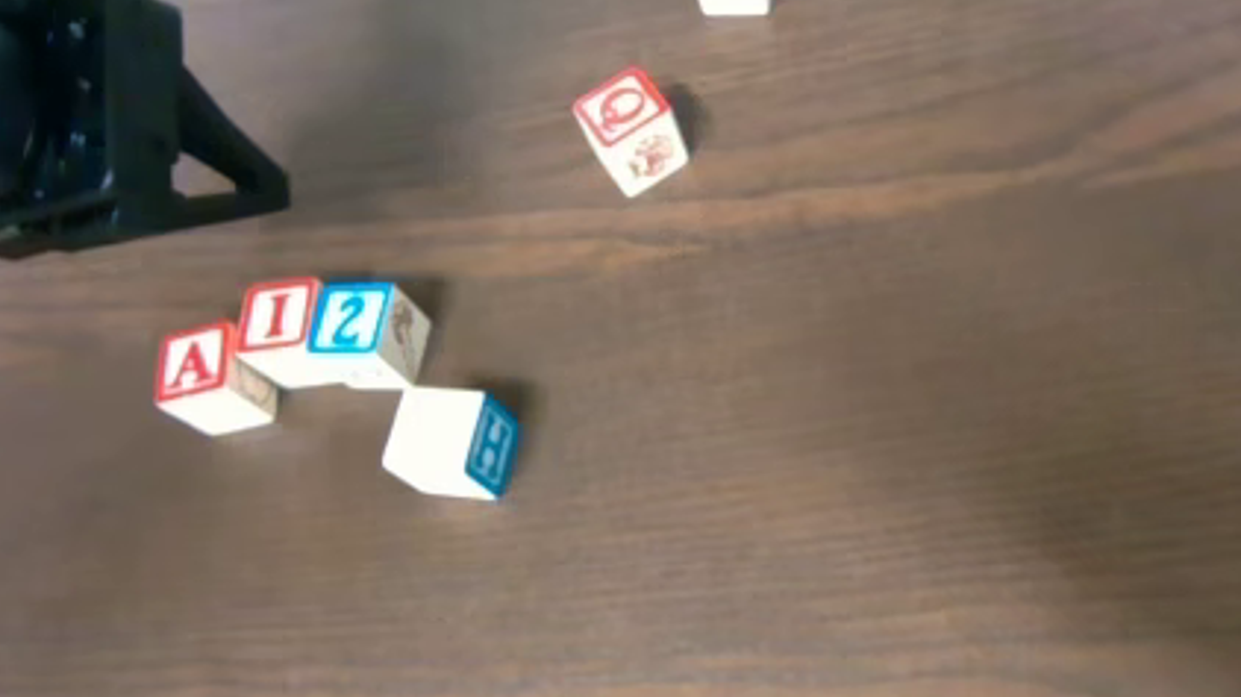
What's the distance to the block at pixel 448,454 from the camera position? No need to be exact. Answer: 32 centimeters
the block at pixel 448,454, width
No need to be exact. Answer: 4 centimeters
